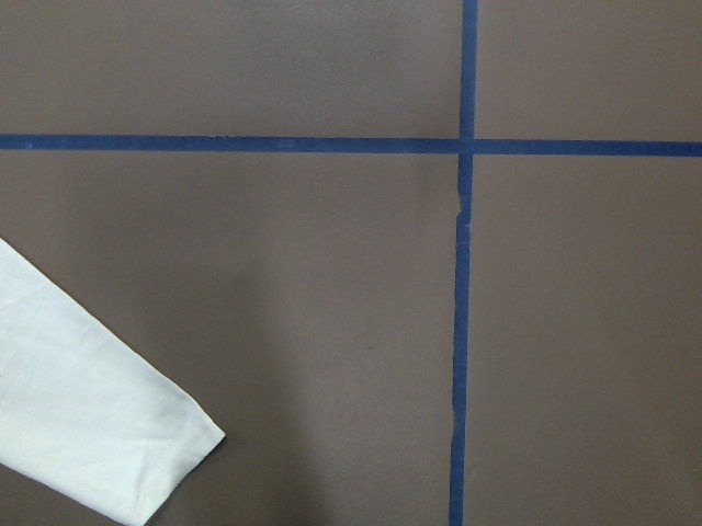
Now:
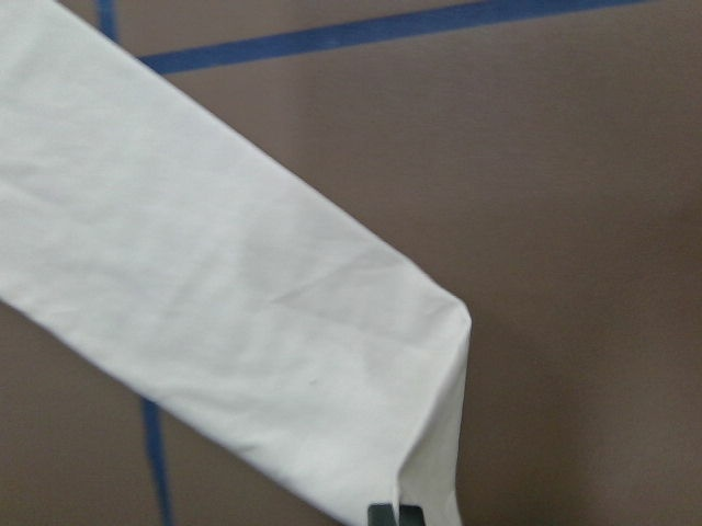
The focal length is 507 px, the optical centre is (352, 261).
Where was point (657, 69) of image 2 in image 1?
[227, 189]
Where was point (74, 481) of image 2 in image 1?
out of view
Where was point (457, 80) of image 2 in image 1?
[106, 180]
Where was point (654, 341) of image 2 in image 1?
[220, 353]
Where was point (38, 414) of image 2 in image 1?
out of view
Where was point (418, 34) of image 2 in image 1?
[81, 146]
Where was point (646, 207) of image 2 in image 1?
[218, 272]
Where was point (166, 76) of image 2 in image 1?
out of view
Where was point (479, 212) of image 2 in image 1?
[118, 266]
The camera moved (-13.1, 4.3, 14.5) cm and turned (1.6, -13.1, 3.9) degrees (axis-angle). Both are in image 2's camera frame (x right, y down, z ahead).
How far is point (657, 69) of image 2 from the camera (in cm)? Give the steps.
Match in image 1: (227, 189)
Lens distortion: small
Without the rotation = (227, 189) rotated by (-1.6, 13.1, -3.9) degrees = (342, 210)
Disparity in x = 342 - 657 = -315 px
Pixels from centre = 342 - 352 = -10 px
Depth = (focal length · move right - pixels from centre · move ahead) / disparity = (507 · (-13.1) - (-10) · 14.5) / (-315) = (-6641.7 - (-145)) / (-315) = -6496.7 / (-315) = 20.6 cm
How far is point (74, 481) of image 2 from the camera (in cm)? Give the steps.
Match in image 1: out of view, so can't triangulate
Estimated depth ≈ 26.8 cm
